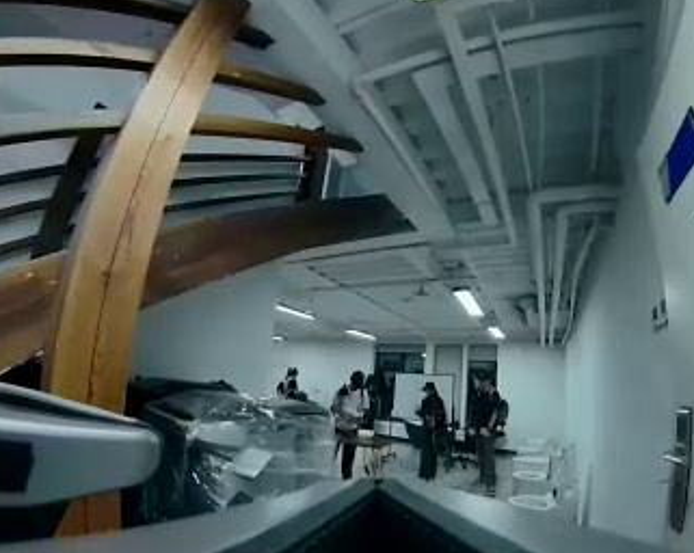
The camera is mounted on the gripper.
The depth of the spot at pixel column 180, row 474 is 0.833 meters.
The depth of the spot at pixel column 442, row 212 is 2.080 meters.
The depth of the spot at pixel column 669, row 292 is 0.688 meters.
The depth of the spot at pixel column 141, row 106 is 0.641 meters.
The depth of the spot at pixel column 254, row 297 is 2.654 meters.
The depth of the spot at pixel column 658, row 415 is 0.819 meters.
